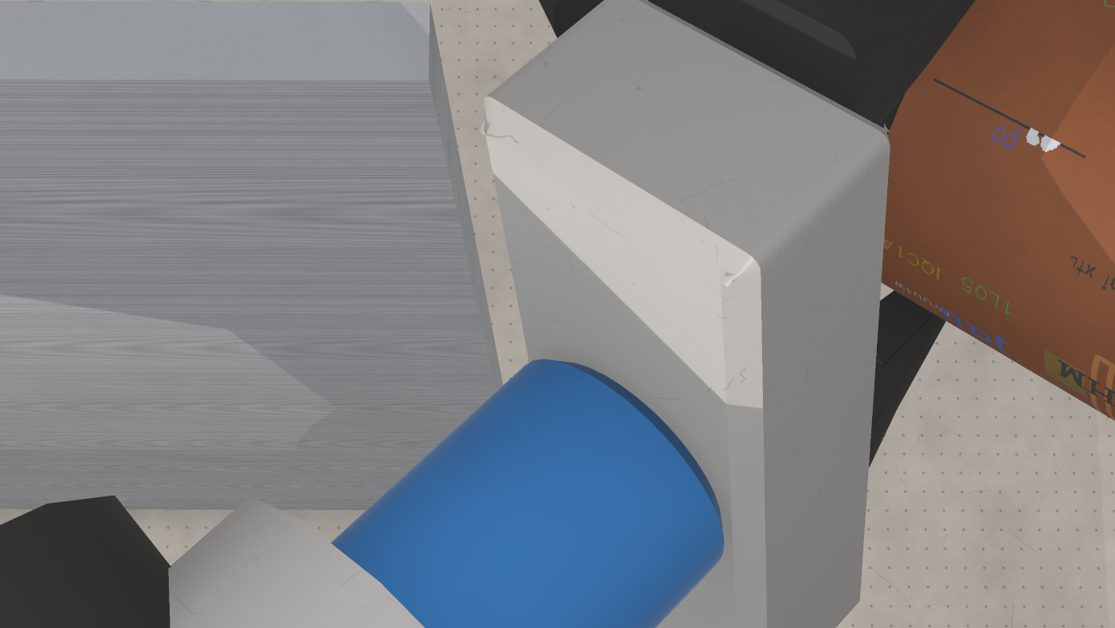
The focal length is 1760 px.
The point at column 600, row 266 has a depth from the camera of 0.274 meters.
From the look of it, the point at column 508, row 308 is 1.566 meters from the camera.
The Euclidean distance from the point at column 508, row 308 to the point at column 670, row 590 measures 1.274 meters.
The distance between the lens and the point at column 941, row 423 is 1.545 meters.
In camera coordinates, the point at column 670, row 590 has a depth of 0.295 meters.
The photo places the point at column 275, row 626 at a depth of 0.256 meters.
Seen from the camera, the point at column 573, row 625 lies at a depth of 0.280 meters.
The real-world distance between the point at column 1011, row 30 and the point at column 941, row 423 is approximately 1.266 meters.
